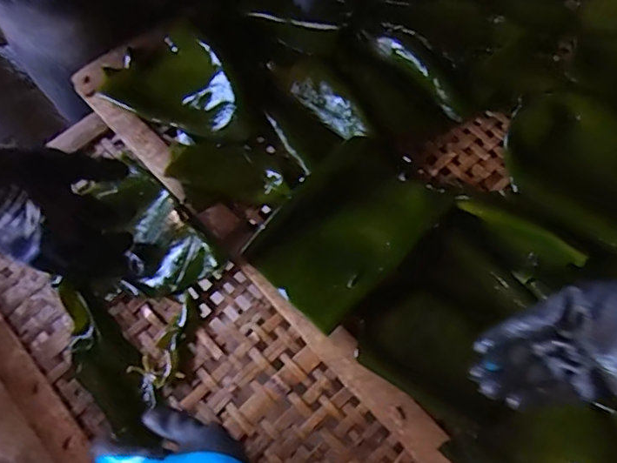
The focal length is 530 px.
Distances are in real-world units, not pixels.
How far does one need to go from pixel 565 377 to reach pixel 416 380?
5.43 inches

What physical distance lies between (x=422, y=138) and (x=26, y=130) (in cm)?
136.8

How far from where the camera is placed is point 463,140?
594 millimetres

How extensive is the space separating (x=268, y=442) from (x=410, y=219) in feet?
0.870

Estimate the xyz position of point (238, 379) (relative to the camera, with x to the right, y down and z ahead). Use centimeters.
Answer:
(-7.2, 15.2, 54.8)

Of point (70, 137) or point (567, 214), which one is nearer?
point (567, 214)

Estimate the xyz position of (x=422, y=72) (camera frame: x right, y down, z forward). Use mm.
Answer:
(131, -182, 598)

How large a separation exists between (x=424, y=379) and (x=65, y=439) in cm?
36.2

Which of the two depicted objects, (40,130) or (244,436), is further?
(40,130)

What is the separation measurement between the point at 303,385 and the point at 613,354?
29.3 cm

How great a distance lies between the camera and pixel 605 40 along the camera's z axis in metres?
0.628

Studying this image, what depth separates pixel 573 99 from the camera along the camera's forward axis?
585 mm

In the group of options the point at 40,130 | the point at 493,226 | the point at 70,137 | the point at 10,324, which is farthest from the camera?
the point at 40,130

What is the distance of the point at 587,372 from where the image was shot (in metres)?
0.387

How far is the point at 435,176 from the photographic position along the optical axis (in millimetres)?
581

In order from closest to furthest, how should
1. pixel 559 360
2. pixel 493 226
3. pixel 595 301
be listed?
pixel 595 301, pixel 559 360, pixel 493 226

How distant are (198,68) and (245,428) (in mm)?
409

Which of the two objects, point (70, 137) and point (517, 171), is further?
point (70, 137)

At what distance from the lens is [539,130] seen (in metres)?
0.566

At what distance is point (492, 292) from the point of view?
0.521 m

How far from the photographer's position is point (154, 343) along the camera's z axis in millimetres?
572

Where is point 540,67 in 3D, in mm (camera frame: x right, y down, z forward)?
(275, -195, 607)

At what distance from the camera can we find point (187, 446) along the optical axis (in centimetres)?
45.1
